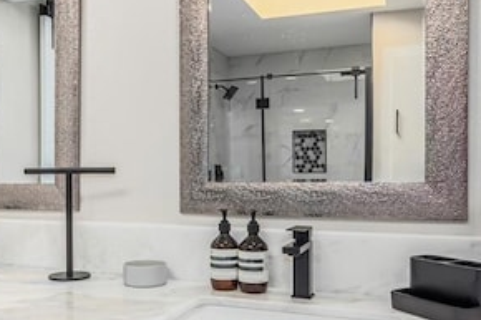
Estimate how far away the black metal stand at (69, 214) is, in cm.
150.5
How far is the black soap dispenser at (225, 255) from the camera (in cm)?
133.4
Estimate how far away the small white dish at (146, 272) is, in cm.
139.6
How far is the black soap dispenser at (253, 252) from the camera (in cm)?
131.2
